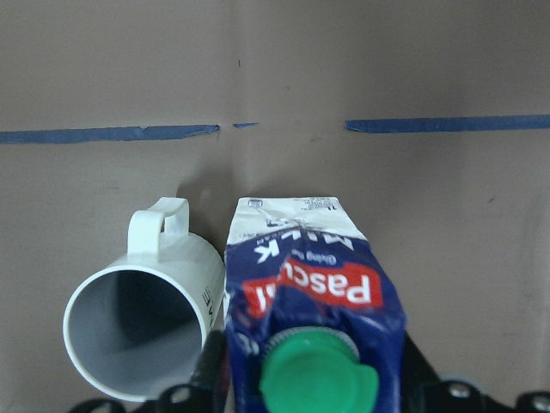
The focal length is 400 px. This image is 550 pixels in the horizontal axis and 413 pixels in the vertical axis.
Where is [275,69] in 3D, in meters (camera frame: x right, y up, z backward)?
(-0.001, 0.099, -0.285)

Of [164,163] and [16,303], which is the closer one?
[164,163]

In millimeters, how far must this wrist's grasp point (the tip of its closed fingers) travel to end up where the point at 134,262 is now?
110

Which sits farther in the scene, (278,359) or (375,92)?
(375,92)

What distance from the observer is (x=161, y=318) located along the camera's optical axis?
310 mm

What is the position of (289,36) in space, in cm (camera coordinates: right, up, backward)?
(0.9, 12.0, -28.0)

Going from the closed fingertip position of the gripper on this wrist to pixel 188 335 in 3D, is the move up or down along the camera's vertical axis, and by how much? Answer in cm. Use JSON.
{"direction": "down", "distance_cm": 3.5}

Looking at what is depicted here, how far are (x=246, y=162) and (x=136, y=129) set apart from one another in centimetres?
8.5

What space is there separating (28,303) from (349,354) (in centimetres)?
30.5

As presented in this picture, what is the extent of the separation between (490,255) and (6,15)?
399 millimetres

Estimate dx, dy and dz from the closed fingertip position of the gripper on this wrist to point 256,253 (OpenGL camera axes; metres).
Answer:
(-0.021, 0.038, -0.010)

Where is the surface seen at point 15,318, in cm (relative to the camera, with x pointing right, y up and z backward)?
(-21.6, -9.2, -33.0)

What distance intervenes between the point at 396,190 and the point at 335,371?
20.3 cm

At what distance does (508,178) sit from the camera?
298 mm

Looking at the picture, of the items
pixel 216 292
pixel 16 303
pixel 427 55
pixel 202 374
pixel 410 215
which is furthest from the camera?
pixel 16 303

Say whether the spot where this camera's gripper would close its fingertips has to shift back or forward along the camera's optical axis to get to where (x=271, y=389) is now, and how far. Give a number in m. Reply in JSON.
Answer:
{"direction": "back", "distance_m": 0.037}

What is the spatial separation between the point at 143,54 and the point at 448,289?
0.955ft

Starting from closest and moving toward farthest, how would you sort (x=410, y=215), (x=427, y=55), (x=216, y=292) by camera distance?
1. (x=216, y=292)
2. (x=427, y=55)
3. (x=410, y=215)

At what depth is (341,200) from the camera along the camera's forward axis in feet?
0.996

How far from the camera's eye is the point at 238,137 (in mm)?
295

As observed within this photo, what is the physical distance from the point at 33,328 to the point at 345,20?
0.345 m

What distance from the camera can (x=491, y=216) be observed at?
0.997 feet

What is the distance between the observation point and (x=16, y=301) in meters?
0.326

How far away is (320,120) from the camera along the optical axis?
292 mm

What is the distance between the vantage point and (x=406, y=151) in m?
0.295

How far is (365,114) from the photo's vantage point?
290 millimetres

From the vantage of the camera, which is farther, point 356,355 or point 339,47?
point 339,47
